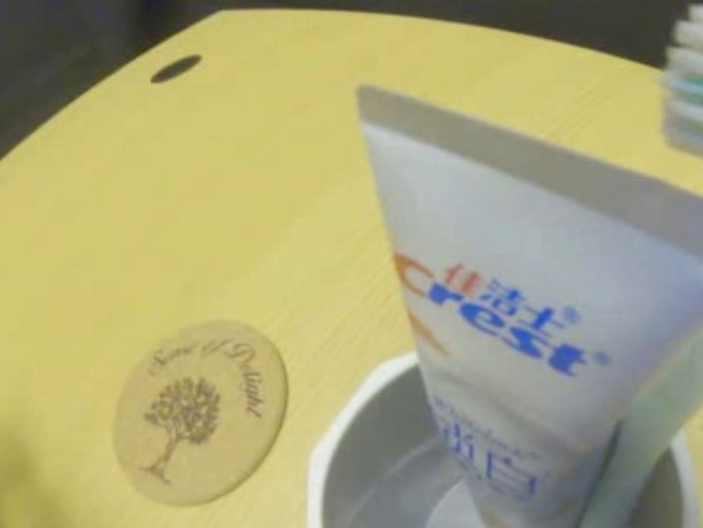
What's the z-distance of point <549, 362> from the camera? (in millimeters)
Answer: 59 mm.
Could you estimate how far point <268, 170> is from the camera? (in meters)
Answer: 0.346 m.
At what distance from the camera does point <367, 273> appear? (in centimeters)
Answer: 26.6 cm.
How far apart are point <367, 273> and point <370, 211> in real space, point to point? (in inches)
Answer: 1.8 in.
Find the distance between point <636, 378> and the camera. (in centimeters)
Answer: 5.4 cm.
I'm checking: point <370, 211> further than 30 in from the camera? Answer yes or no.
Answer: No.
